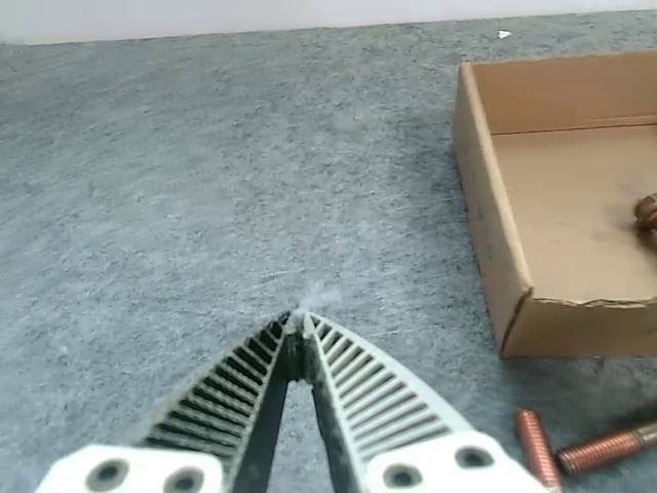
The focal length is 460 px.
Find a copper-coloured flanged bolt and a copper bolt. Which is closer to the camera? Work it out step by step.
Copper-coloured flanged bolt: at (647, 205), depth ~ 22.7 cm
Copper bolt: at (539, 459), depth ~ 16.9 cm
Comparison: 16.9 < 22.7
Closer: copper bolt
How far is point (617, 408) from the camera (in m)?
0.183
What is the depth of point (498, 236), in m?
0.191
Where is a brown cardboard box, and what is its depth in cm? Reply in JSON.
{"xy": [555, 133], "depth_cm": 28.9}
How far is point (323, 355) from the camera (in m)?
0.109
